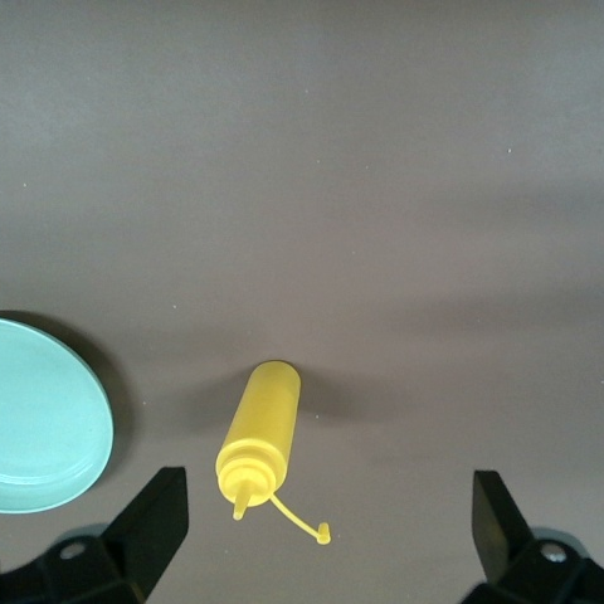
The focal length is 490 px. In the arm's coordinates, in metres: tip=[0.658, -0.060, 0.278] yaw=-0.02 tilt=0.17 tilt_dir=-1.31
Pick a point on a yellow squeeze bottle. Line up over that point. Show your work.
Yellow squeeze bottle: at (256, 449)
Where the gripper would land: (335, 284)
Offset right in the picture ≈ -0.055 m
Offset up in the picture ≈ -0.080 m
Picture right, in the arm's axes = (cos(yaw), sin(yaw)) = (cos(-0.02), sin(-0.02)) = (1.000, -0.020)
Picture up, in the arm's axes = (-sin(yaw), cos(yaw)) = (0.020, 1.000)
Move = offset right * picture right + offset up * picture up = -0.055 * (1.000, -0.020) + (-0.080) * (0.020, 1.000) = (-0.057, -0.079) m
New position = tip + move = (0.658, -0.060) + (-0.057, -0.079) = (0.601, -0.139) m
Distance to move = sqrt((-0.057)^2 + (-0.079)^2) = 0.097 m
Lined up already (within 0.02 m)? 0.097 >= 0.02, so no
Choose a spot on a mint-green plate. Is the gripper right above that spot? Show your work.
Mint-green plate: at (34, 405)
Where the gripper would land: (335, 284)
Offset right in the picture ≈ -0.281 m
Offset up in the picture ≈ -0.109 m
Picture right, in the arm's axes = (cos(yaw), sin(yaw)) = (cos(-0.02), sin(-0.02)) = (1.000, -0.020)
Picture up, in the arm's axes = (-sin(yaw), cos(yaw)) = (0.020, 1.000)
Move = offset right * picture right + offset up * picture up = -0.281 * (1.000, -0.020) + (-0.109) * (0.020, 1.000) = (-0.283, -0.103) m
New position = tip + move = (0.658, -0.060) + (-0.283, -0.103) = (0.375, -0.163) m
Distance to move = sqrt((-0.283)^2 + (-0.103)^2) = 0.301 m
Lined up (within 0.02 m)? 0.301 >= 0.02, so no
